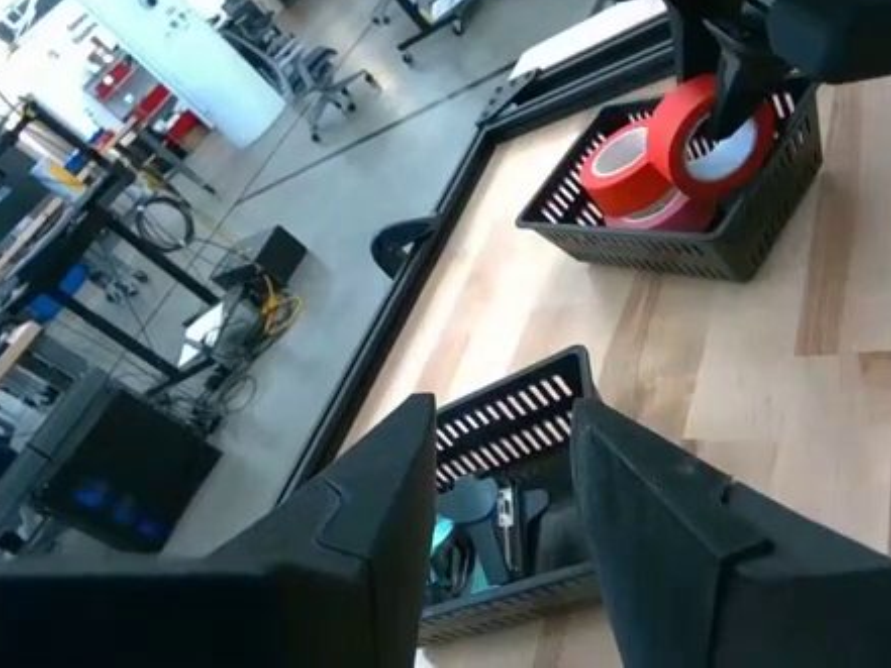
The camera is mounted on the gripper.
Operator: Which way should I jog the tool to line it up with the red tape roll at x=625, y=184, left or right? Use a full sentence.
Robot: The lateral correction needed for the red tape roll at x=625, y=184 is to the right.
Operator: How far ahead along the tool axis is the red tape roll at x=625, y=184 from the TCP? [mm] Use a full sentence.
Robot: In the pointing direction, the distance still to close between the jaws and the red tape roll at x=625, y=184 is 283 millimetres.
